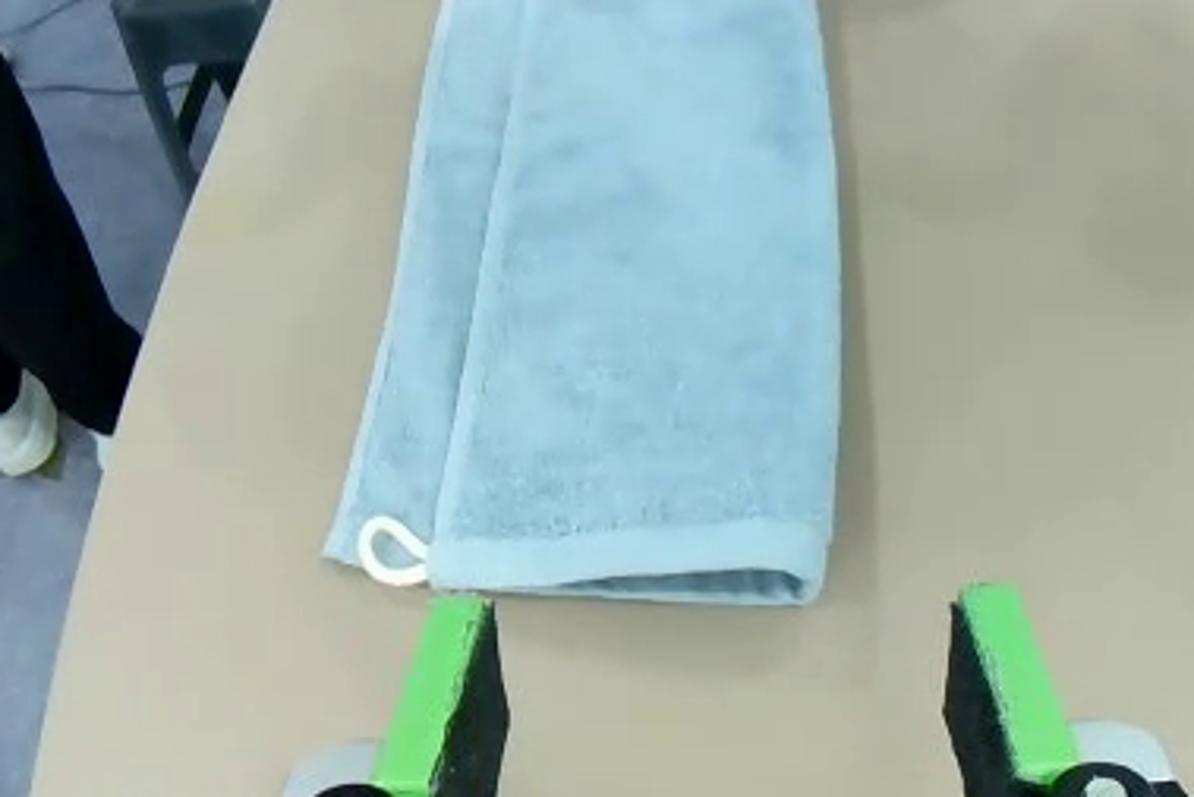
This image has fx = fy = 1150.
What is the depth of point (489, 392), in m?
0.44
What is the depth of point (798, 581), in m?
0.40
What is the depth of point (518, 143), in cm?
50.4
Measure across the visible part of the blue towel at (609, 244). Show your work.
True span ≈ 18.5 cm
Edge pixels: (401, 234), (835, 256)
Apparent span = √((835 - 401)² + (256 - 234)²) = 435 px
